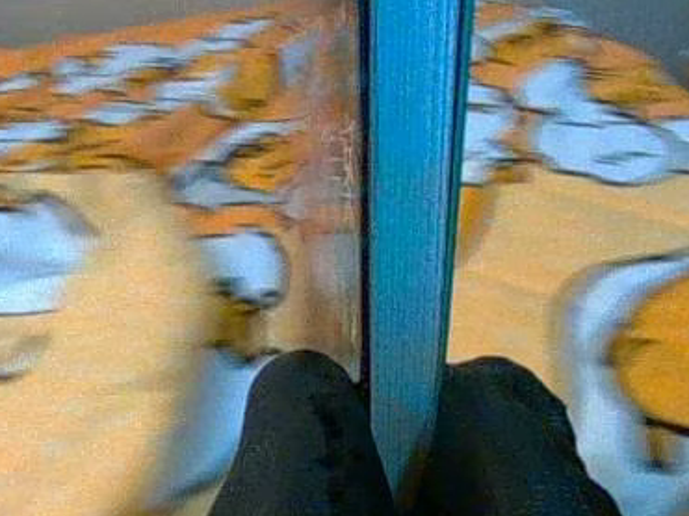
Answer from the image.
Work out which of the point at (511, 270) and the point at (151, 101) is closer to the camera. The point at (511, 270).
The point at (509, 346): less than 50 cm from camera? Yes or no? Yes.
Estimate, in the real 3D scene, the distance from the point at (511, 270) to the point at (684, 123). 25.4 cm.
Tell me the distance between the camera and the point at (558, 167). 56.1 cm.
Tell me if the point at (617, 162) is farther away than the point at (60, 147). Yes or no? No.
Find the depth of the point at (684, 123). 60.4 cm.
